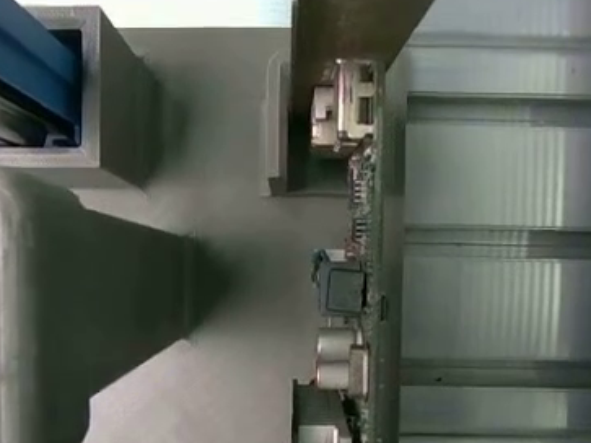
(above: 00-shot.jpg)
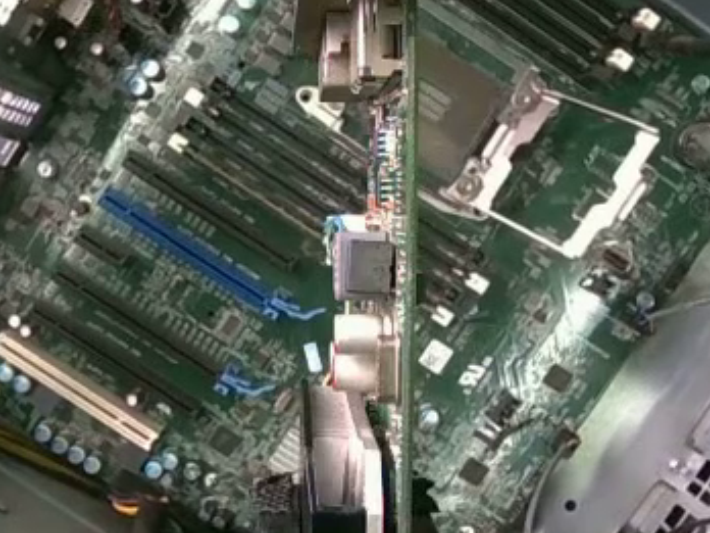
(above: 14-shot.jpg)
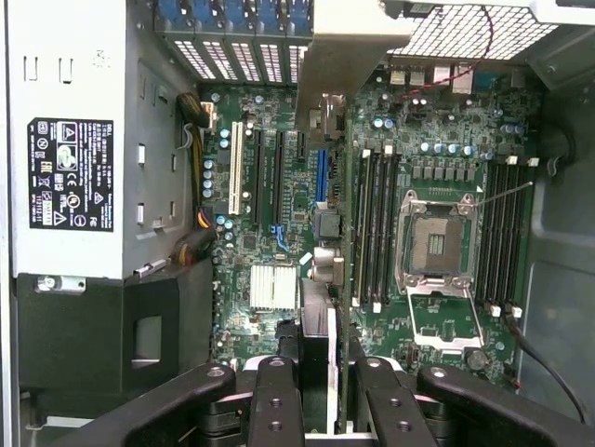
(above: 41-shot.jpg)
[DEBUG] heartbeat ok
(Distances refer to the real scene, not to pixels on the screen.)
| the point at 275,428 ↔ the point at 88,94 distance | 21.1 cm |
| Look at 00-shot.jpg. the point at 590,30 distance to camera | 19.7 cm |
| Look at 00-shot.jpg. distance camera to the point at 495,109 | 19.7 cm |
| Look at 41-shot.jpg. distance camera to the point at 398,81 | 33.1 cm |
